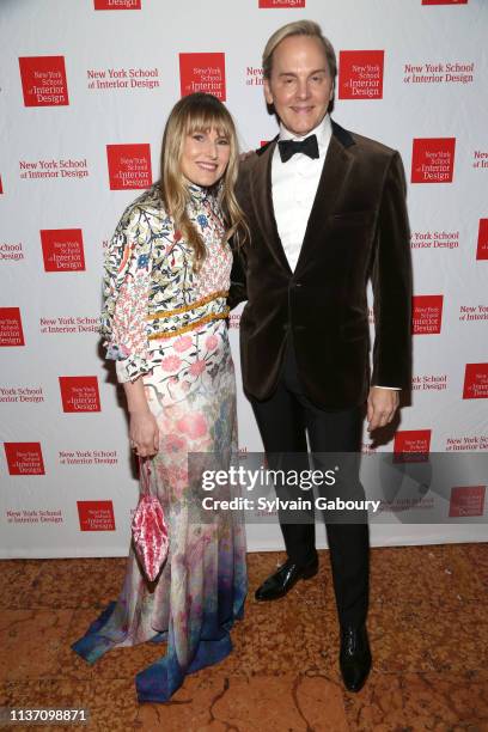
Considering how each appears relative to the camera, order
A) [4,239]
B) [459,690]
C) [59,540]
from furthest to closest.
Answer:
[59,540] > [4,239] > [459,690]

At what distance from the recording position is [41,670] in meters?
2.20

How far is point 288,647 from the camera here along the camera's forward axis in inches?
89.7

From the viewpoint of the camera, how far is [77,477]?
111 inches

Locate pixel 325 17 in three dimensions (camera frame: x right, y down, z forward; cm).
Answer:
(32, -136, 222)

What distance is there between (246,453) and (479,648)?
4.15 feet

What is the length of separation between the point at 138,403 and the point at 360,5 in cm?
176

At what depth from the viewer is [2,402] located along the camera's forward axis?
2693 mm

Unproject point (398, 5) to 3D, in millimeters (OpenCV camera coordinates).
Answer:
(605, -1408, 2219)

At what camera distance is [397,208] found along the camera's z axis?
6.31 ft

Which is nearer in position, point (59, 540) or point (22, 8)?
point (22, 8)

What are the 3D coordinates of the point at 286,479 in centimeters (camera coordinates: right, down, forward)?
(18, 49, 246)

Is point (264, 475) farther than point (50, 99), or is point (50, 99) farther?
point (264, 475)

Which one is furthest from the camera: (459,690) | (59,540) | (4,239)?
(59,540)

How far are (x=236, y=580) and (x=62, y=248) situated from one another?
160 centimetres

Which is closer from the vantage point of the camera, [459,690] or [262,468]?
[459,690]

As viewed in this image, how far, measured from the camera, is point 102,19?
2209 mm

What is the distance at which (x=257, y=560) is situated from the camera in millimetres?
2859

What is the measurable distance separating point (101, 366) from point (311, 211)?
126cm

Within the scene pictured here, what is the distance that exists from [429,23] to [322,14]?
429 mm

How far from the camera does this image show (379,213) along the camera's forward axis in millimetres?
1917

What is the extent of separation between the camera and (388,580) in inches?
104

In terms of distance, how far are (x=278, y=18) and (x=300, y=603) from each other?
7.96 feet
